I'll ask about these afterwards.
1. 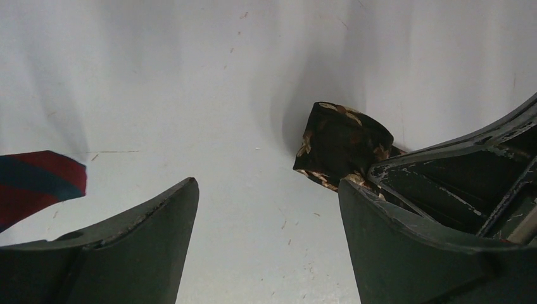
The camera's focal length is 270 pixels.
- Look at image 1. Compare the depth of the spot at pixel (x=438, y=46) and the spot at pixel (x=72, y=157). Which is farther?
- The spot at pixel (x=438, y=46)
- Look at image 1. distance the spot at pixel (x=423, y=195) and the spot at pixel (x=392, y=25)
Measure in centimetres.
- Approx. 18.3 centimeters
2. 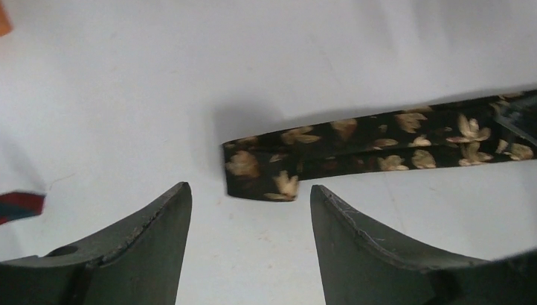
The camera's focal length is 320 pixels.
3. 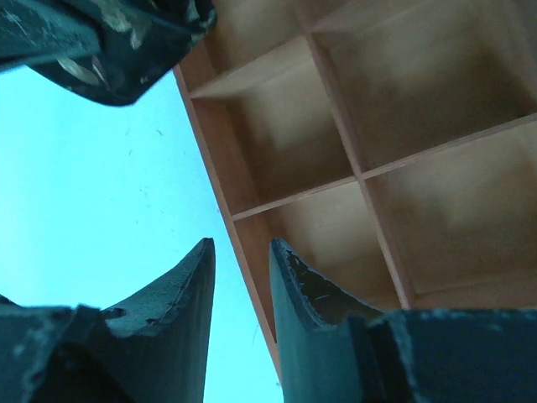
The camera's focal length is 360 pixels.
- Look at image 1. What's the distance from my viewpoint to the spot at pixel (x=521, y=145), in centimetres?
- Approx. 14.2 centimeters
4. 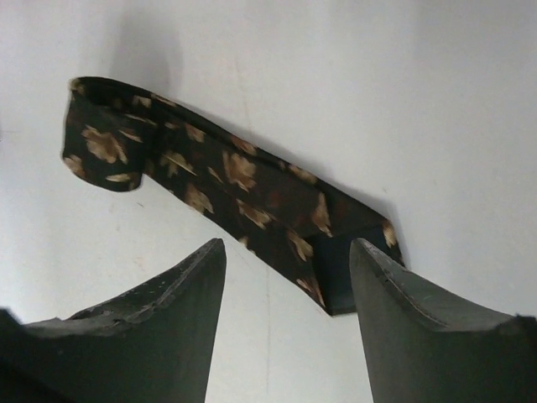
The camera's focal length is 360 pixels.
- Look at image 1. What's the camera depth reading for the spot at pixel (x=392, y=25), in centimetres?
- Approx. 27.6 centimeters
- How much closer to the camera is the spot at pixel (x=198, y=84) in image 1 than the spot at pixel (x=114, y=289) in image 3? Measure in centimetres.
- 13.3 centimeters
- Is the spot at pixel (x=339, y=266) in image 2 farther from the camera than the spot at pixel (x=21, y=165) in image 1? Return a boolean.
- False
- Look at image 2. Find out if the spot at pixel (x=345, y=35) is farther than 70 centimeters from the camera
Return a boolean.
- False
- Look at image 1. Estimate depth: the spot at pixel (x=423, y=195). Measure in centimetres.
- Approx. 18.9 centimeters
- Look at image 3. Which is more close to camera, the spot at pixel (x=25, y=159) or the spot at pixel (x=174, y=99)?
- The spot at pixel (x=174, y=99)
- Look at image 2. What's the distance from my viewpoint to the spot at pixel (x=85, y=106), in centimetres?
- Approx. 29.3 centimeters
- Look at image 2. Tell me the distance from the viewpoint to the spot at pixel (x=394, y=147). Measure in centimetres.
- Approx. 29.9 centimeters
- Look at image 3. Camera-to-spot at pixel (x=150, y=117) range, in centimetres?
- Approx. 30.3 centimeters
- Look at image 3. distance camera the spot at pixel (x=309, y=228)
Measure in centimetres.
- Approx. 25.6 centimeters
